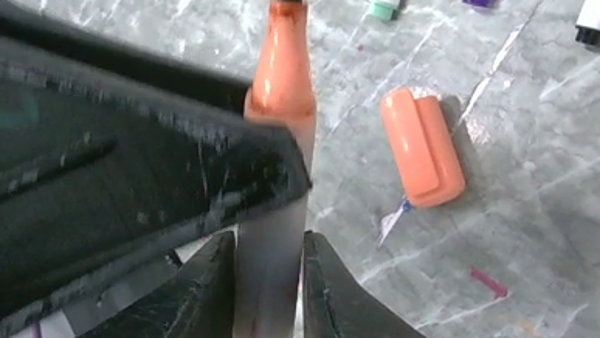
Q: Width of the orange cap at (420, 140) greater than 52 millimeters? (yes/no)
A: no
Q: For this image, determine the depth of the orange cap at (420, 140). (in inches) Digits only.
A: 9.1
